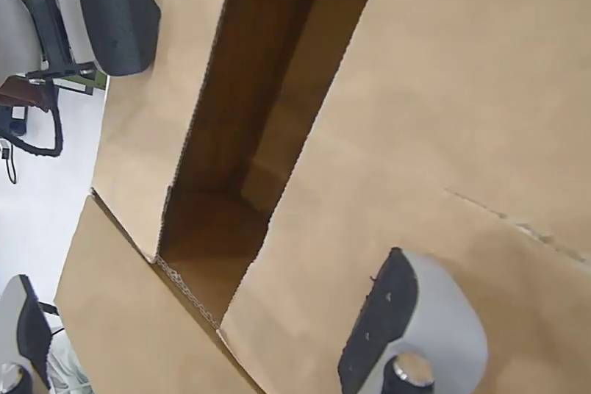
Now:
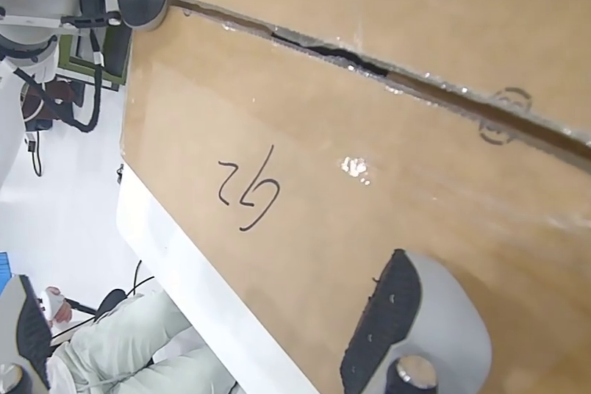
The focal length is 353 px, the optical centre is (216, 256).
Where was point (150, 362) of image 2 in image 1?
hidden
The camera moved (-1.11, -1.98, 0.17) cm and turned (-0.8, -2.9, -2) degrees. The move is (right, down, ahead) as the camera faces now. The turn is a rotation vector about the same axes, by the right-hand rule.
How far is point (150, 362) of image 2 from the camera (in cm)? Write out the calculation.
In image 1: hidden, so can't triangulate
Estimated depth ≈ 90.9 cm
